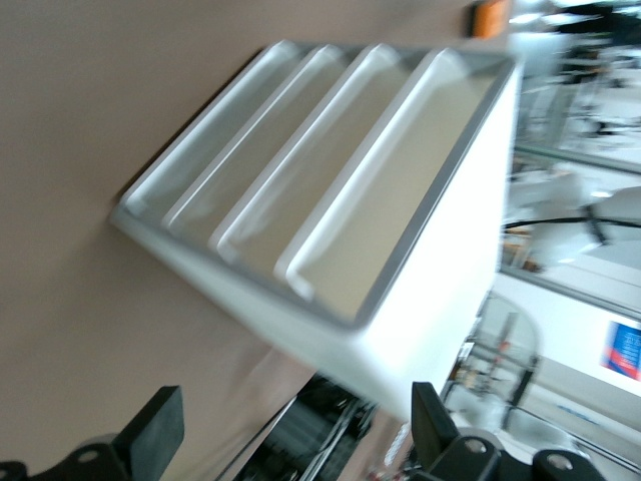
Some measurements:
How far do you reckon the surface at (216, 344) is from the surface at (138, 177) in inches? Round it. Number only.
11
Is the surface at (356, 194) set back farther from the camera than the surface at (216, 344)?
No
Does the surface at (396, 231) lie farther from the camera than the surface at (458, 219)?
No
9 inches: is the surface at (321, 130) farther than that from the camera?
Yes
